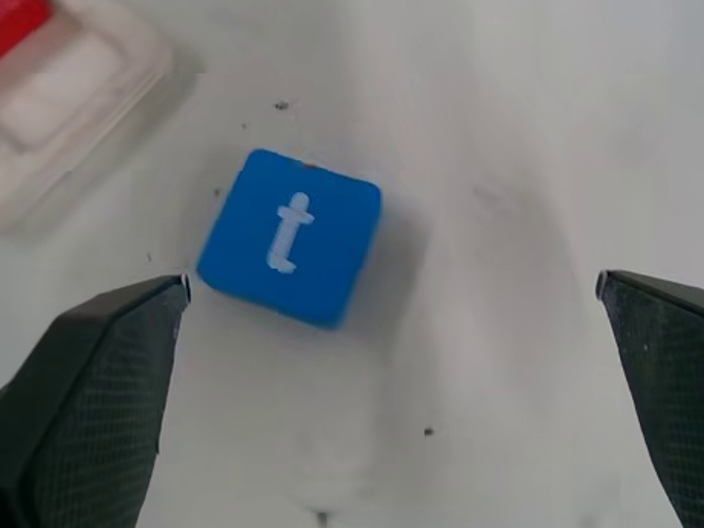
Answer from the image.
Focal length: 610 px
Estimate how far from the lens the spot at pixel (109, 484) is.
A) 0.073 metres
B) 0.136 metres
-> A
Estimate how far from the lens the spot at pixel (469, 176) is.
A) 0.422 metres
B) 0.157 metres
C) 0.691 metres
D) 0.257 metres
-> B
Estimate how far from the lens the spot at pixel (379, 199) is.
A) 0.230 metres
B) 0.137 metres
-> B
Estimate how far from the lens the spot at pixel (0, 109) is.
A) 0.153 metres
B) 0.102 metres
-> A
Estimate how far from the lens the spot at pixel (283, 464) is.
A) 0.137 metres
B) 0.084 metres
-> A
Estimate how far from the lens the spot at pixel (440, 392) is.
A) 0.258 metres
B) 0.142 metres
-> B
